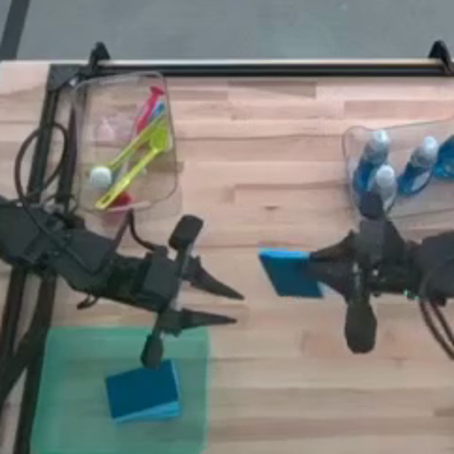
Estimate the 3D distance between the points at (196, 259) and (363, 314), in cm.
21.0
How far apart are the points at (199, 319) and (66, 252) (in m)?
0.175
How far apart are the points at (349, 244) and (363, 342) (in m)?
0.111
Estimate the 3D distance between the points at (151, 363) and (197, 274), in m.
0.112
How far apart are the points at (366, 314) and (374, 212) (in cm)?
12.8
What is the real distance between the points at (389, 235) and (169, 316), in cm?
27.1
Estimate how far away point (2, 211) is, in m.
0.711
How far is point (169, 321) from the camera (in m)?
0.694
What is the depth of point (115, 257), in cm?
71.6
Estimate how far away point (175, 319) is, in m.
0.687
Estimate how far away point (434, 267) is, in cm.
59.8
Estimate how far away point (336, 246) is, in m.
0.720
